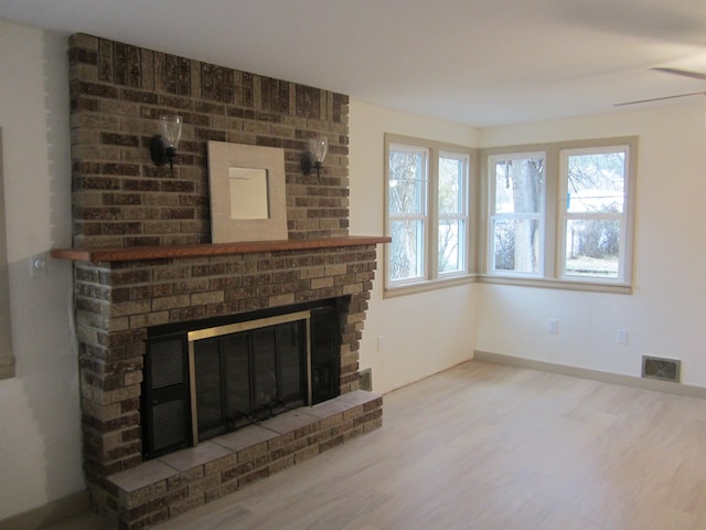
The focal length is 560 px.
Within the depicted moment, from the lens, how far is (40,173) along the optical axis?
8.91 ft

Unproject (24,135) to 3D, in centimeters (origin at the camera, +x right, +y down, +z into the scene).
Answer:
(-156, -62, 266)

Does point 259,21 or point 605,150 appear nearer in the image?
point 259,21

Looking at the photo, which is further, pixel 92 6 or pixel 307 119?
pixel 307 119

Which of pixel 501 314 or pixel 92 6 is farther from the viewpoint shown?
pixel 501 314

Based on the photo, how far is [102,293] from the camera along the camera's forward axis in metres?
2.66

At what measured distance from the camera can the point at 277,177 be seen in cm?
359

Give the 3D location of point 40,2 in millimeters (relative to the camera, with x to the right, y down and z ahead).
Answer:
(-1287, -1078, 2299)

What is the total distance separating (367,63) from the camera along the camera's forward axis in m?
3.25

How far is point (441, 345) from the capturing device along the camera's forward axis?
5.48 m

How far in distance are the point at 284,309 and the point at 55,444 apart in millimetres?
1481

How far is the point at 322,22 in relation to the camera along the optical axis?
101 inches

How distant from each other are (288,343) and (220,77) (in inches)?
68.3

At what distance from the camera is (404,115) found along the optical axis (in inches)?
189

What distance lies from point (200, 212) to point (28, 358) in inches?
45.0

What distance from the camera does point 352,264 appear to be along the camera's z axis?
394cm

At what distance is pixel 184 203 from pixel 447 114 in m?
2.75

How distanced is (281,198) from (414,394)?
7.13ft

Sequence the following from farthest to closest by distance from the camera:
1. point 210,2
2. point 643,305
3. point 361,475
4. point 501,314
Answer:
point 501,314
point 643,305
point 361,475
point 210,2

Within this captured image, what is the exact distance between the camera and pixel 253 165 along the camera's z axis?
3.44 metres

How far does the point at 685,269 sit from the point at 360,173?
9.32 ft

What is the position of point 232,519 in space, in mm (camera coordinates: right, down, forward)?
(-609, 1283, 2818)

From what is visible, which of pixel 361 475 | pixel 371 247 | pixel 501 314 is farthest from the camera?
pixel 501 314
